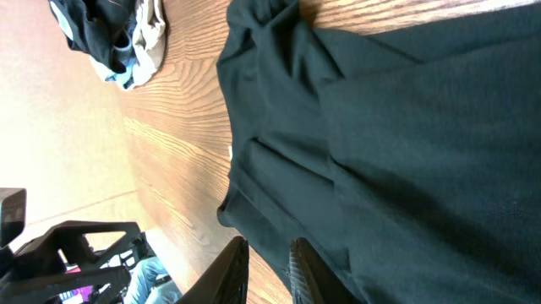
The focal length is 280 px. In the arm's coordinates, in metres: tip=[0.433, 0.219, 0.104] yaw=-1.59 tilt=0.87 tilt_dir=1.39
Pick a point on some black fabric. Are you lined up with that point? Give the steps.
Black fabric: at (385, 122)
Where the gripper would land if lowered vertically: (406, 176)
Offset right in the image ≈ -0.016 m
Offset up in the image ≈ 0.030 m
Image right, in the arm's axes = (cos(yaw), sin(yaw)) = (cos(-1.59), sin(-1.59)) = (-0.019, -1.000)
Image up, in the arm's axes = (-sin(yaw), cos(yaw)) = (1.000, -0.019)
Move = offset right × image right + offset up × image up = -0.016 × (-0.019, -1.000) + 0.030 × (1.000, -0.019) = (0.030, 0.015) m
Target = tip + move = (0.433, 0.219) + (0.030, 0.015) = (0.463, 0.234) m
Length of the move = √(0.030² + 0.015²) = 0.034 m
Lined up (within 0.02 m)? 0.034 ≥ 0.02, so no
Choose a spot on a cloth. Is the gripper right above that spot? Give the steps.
Cloth: at (149, 33)
Where the gripper would land if lowered vertically: (406, 176)
Offset right in the image ≈ -0.386 m
Offset up in the image ≈ 0.106 m
Image right, in the arm's axes = (cos(yaw), sin(yaw)) = (cos(-1.59), sin(-1.59)) = (-0.019, -1.000)
Image up, in the arm's axes = (-sin(yaw), cos(yaw)) = (1.000, -0.019)
Move = offset right × image right + offset up × image up = -0.386 × (-0.019, -1.000) + 0.106 × (1.000, -0.019) = (0.113, 0.384) m
Target = tip + move = (0.433, 0.219) + (0.113, 0.384) = (0.546, 0.603) m
Length of the move = √(0.113² + 0.384²) = 0.400 m
Lined up (within 0.02 m)? 0.400 ≥ 0.02, so no
